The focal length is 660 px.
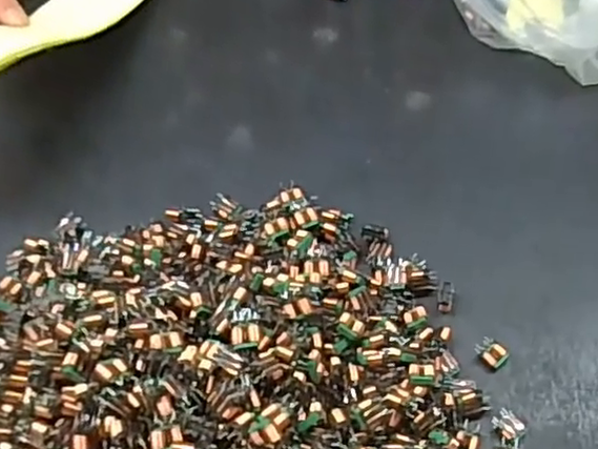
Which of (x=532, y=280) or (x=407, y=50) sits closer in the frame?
(x=532, y=280)

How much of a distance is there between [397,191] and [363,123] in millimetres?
66

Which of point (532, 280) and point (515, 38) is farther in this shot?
point (515, 38)

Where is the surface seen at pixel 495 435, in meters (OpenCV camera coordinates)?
(0.116, 0.125, 0.367)

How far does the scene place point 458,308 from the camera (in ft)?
1.390

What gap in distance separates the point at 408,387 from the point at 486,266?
119mm

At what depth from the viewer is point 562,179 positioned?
46.4cm

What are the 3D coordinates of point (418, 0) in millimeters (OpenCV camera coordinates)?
(105, -184, 579)

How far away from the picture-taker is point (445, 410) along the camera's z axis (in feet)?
1.203

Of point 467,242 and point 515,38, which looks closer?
point 467,242

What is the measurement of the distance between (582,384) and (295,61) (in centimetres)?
33.4

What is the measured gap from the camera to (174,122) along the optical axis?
543 millimetres

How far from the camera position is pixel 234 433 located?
1.061ft

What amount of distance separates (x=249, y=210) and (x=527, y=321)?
0.657 ft

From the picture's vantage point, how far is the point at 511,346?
0.398m

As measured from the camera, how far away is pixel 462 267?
1.449 feet

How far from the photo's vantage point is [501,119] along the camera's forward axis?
507mm

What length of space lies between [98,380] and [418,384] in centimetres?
16.4

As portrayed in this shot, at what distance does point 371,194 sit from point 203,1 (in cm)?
23.7

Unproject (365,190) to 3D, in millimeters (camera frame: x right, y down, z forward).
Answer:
(50, -23, 482)

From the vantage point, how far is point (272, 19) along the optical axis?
587 millimetres
